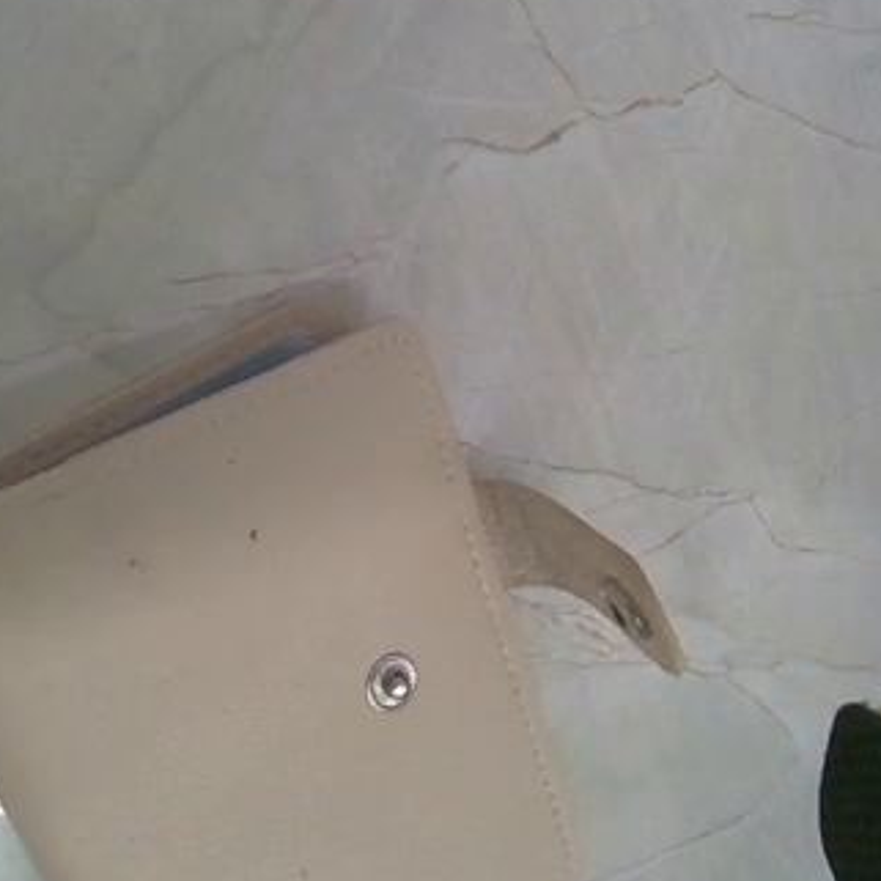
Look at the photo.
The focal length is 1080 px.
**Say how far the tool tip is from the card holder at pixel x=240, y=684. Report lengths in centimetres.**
6.1

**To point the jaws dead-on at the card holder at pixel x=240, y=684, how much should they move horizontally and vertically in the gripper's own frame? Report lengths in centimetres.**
left by 1.7, down by 3.5

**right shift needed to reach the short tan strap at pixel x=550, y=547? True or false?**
true

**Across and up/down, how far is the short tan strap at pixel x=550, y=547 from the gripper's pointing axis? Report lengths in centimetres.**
right by 3.0, down by 3.2

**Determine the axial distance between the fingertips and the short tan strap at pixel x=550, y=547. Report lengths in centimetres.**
7.5

